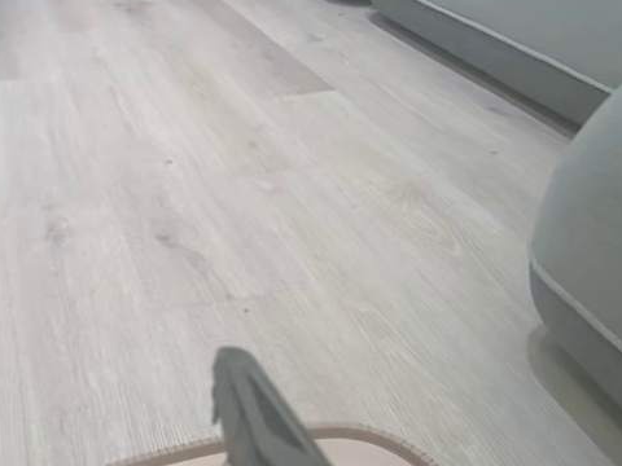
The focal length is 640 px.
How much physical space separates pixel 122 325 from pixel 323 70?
0.984m

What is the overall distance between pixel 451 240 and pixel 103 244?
0.516 m

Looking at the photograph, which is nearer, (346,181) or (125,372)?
(125,372)

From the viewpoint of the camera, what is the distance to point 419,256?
995 mm

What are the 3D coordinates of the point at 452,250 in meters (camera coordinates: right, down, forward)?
(0.193, 0.027, 1.014)

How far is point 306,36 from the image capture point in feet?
5.937

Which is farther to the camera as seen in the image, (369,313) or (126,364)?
(369,313)

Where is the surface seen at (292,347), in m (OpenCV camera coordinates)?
(-0.023, 0.140, 0.802)

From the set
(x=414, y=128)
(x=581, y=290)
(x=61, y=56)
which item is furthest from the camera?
(x=61, y=56)

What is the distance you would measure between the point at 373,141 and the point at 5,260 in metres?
0.729

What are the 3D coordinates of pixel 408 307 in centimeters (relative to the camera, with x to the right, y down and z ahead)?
(12.0, 9.8, 89.5)

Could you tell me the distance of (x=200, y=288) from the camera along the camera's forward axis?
876 mm

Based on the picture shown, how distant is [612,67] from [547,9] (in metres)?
0.183

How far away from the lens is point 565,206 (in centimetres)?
73.0

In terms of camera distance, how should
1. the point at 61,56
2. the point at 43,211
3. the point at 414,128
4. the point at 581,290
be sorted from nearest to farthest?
the point at 581,290 < the point at 43,211 < the point at 414,128 < the point at 61,56

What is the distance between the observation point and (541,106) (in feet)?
4.841

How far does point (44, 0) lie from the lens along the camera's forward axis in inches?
81.59

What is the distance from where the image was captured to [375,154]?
125.4 cm

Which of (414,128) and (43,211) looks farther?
(414,128)

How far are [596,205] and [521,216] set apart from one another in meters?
0.415

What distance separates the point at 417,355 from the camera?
2.688 feet

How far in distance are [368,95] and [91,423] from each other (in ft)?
3.387

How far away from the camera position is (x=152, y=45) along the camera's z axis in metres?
1.718
